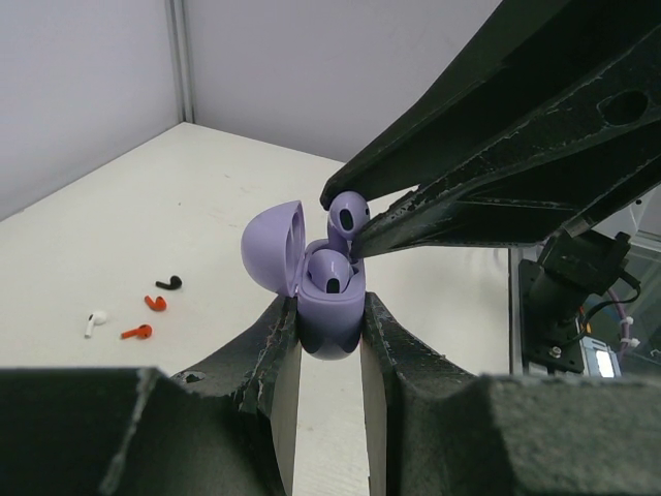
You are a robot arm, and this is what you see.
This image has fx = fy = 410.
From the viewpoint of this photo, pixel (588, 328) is 54cm away.
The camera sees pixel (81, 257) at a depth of 53cm.
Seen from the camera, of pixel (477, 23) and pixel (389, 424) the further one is pixel (477, 23).
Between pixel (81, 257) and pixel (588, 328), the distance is 68cm.
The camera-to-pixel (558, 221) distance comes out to 14cm.
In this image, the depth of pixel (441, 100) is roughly 12cm.
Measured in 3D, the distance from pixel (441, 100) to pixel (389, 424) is 9cm.
